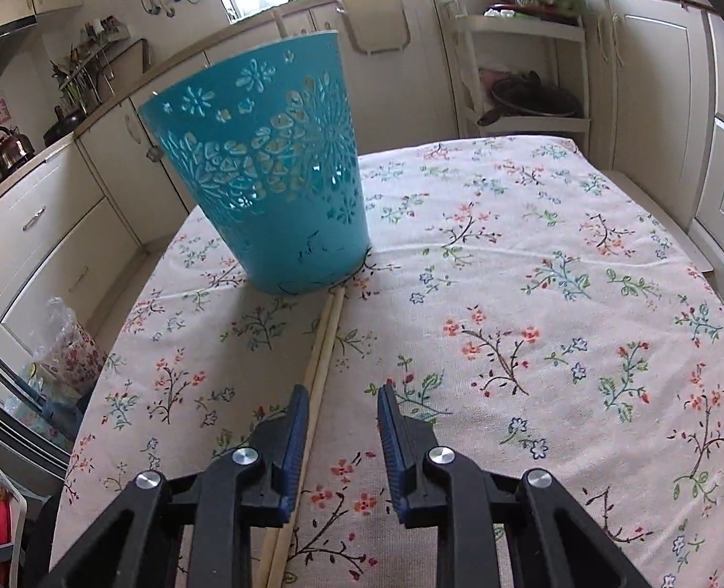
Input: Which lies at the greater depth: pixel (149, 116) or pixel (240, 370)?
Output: Pixel (240, 370).
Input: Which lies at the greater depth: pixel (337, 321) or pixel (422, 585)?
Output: Pixel (337, 321).
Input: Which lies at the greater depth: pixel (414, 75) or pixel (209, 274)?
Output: Pixel (414, 75).
